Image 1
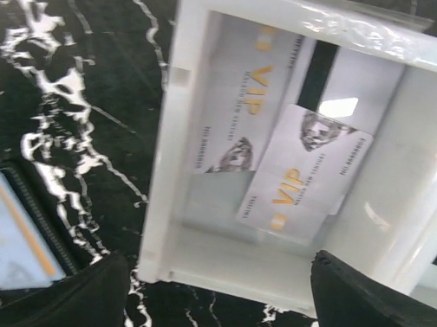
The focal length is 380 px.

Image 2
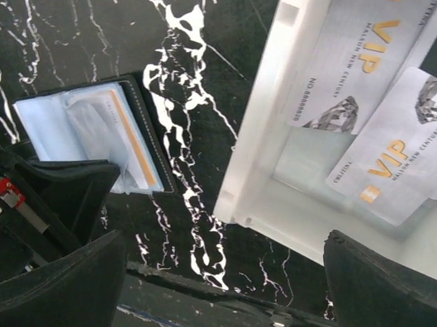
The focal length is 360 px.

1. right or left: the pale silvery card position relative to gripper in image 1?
Right.
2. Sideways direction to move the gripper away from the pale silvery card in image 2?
Left.
